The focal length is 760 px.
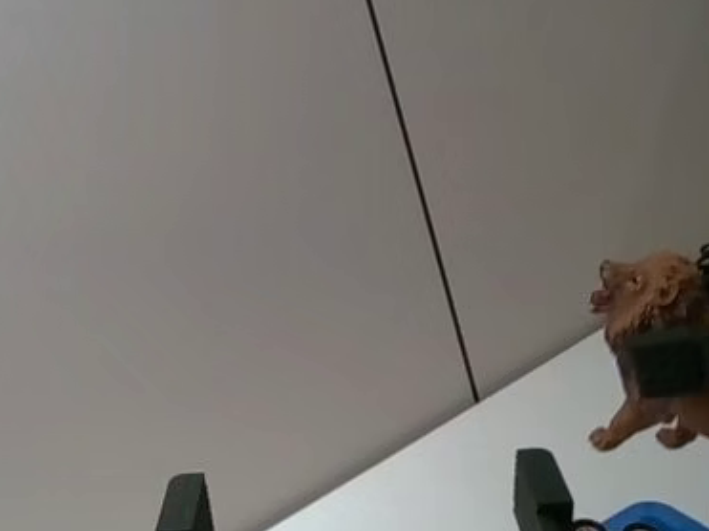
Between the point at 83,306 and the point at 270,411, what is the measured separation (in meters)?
0.15

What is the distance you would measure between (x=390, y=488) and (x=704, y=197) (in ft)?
1.34

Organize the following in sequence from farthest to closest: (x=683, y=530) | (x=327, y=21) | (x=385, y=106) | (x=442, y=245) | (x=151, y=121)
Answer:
(x=442, y=245), (x=385, y=106), (x=327, y=21), (x=151, y=121), (x=683, y=530)

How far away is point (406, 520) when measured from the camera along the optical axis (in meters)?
0.51

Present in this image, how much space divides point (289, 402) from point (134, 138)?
21.2cm

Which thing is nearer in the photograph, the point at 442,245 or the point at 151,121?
the point at 151,121

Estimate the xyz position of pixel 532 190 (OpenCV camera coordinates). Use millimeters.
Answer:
(143, -61, 608)

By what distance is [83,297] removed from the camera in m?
0.45

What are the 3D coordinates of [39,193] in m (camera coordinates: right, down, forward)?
(-0.183, -0.042, 0.430)

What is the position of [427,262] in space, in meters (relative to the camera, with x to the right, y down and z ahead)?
(0.055, -0.003, 0.572)

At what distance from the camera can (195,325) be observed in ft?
1.61

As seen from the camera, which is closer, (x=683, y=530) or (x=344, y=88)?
(x=683, y=530)

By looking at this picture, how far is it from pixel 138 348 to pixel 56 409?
60mm

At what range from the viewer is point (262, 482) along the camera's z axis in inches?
21.13

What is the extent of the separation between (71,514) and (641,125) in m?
0.54

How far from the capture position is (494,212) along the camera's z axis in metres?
0.59

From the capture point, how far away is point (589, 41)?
0.61 meters

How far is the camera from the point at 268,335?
1.699ft

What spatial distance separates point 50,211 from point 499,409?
14.29 inches

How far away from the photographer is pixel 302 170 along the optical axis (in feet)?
1.67

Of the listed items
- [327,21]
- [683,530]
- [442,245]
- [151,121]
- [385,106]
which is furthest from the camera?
[442,245]

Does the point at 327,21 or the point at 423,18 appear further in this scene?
the point at 423,18

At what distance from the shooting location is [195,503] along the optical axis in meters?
0.17
